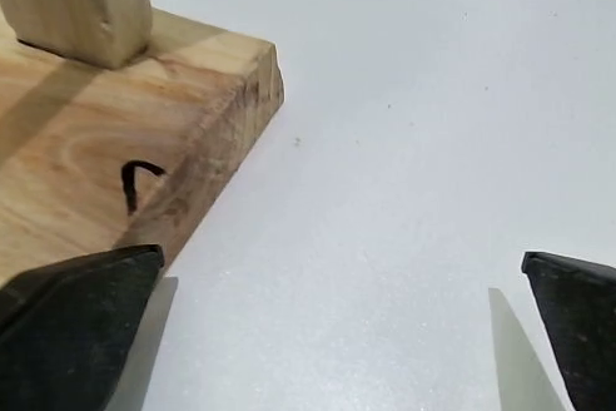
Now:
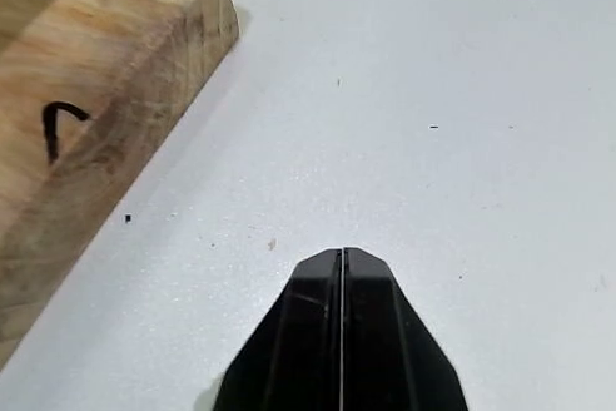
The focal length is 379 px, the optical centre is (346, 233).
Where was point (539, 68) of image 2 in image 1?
out of view
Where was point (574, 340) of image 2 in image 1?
out of view
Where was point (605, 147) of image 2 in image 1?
out of view
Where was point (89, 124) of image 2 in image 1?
moved
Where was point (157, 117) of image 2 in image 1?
moved
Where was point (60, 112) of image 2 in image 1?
moved
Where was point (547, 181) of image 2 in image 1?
out of view
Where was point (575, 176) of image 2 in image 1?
out of view
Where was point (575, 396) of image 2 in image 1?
out of view
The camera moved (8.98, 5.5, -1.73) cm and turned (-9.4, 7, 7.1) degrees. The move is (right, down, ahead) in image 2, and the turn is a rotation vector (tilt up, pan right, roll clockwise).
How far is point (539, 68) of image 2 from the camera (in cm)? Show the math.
Same point in image 1: out of view, so can't triangulate
Estimated depth ~ 14.5 cm
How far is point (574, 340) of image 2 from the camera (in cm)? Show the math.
Same point in image 1: out of view, so can't triangulate
Estimated depth ~ 10.5 cm
